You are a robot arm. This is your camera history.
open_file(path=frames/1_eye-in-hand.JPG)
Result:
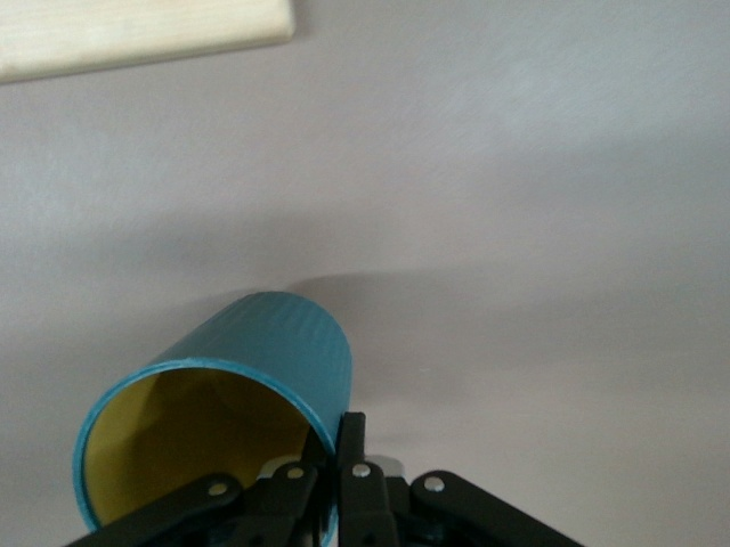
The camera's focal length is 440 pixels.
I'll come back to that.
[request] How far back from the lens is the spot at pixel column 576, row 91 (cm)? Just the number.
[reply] 22.5
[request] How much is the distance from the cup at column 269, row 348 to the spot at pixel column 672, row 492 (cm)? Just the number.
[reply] 29.1
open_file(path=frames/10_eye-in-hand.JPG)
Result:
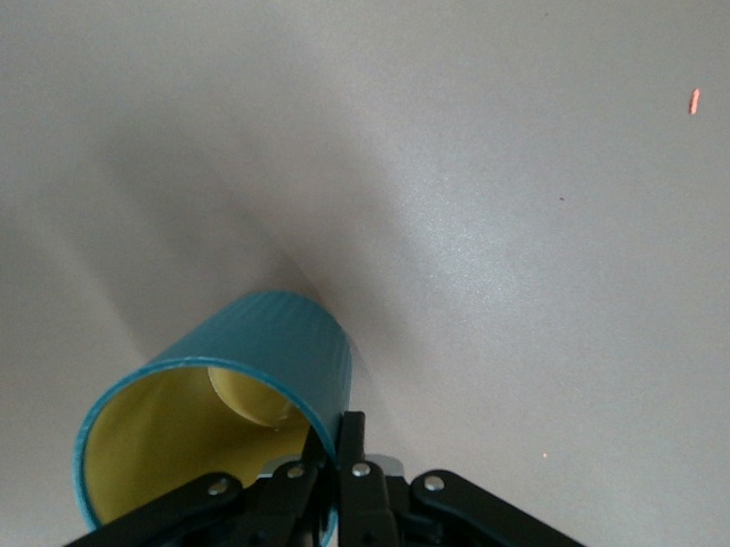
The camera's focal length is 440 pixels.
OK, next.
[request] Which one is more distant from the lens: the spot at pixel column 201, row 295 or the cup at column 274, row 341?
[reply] spot at pixel column 201, row 295
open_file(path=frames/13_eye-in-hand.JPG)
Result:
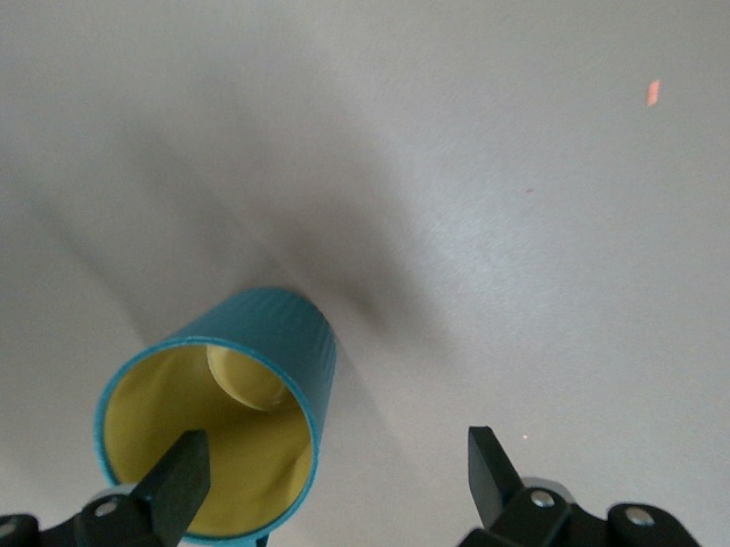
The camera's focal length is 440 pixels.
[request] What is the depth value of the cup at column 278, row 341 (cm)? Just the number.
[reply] 17.6
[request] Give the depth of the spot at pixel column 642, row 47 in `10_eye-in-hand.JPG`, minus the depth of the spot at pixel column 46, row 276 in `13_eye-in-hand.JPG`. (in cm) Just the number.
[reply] -3.9
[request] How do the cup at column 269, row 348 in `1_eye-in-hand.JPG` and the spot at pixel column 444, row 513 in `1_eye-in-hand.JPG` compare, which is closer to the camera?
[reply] spot at pixel column 444, row 513 in `1_eye-in-hand.JPG`
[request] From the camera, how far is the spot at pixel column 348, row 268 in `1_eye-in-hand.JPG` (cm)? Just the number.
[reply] 24.6
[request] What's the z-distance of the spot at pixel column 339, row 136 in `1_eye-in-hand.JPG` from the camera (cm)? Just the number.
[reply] 22.9
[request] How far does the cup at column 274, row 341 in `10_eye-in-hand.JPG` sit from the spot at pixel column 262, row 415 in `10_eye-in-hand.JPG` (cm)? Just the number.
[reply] 8.6
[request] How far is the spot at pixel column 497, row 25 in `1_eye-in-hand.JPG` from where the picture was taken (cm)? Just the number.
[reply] 21.7
